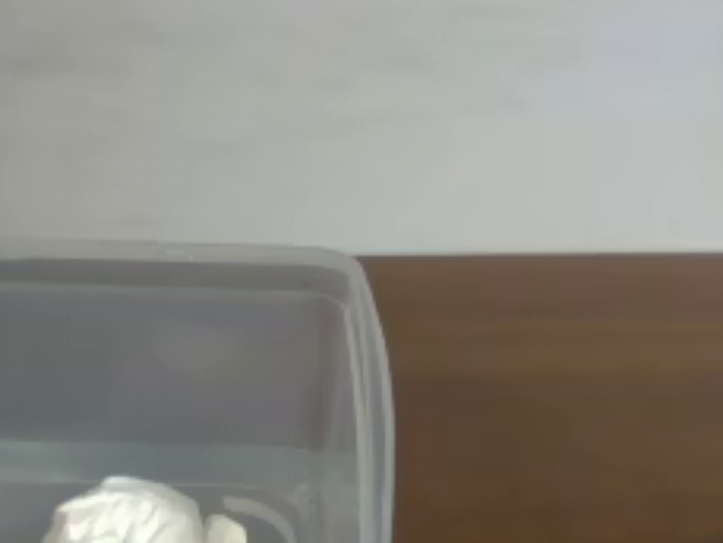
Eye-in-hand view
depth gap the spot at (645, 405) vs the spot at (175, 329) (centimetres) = 12
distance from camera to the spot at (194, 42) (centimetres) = 58
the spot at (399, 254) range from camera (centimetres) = 64
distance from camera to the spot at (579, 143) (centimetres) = 63
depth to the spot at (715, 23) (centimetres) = 61
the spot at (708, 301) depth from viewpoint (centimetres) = 60
